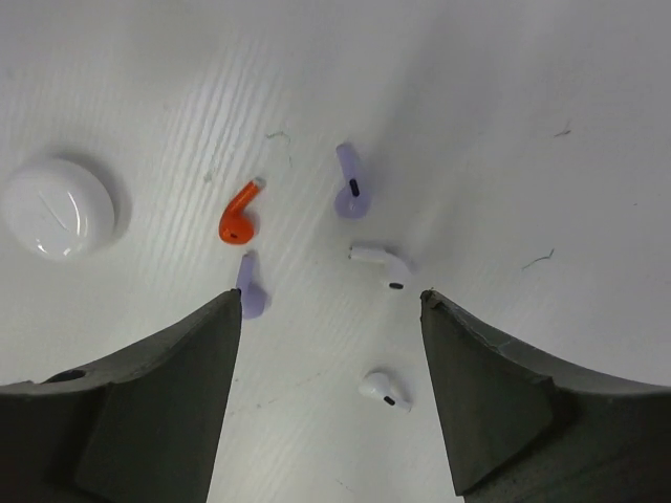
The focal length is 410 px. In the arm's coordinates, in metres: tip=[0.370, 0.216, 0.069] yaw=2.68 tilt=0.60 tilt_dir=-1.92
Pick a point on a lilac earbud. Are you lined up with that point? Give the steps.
Lilac earbud: at (352, 199)
Spot straight below the gripper: (339, 255)
Offset right in the picture ≈ 0.006 m
Offset up in the picture ≈ 0.030 m
Picture right, in the arm's axes = (cos(yaw), sin(yaw)) = (cos(2.68), sin(2.68)) = (-0.895, 0.445)
Picture up, in the arm's axes = (-sin(yaw), cos(yaw)) = (-0.445, -0.895)
Move = offset right × picture right + offset up × picture up = 0.006 × (-0.895, 0.445) + 0.030 × (-0.445, -0.895) = (-0.019, -0.024) m
New position = tip + move = (0.370, 0.216) + (-0.019, -0.024) = (0.351, 0.192) m
Length of the move = √((-0.019)² + (-0.024)²) = 0.031 m
Lined up (within 0.02 m)? 0.031 ≥ 0.02, so no
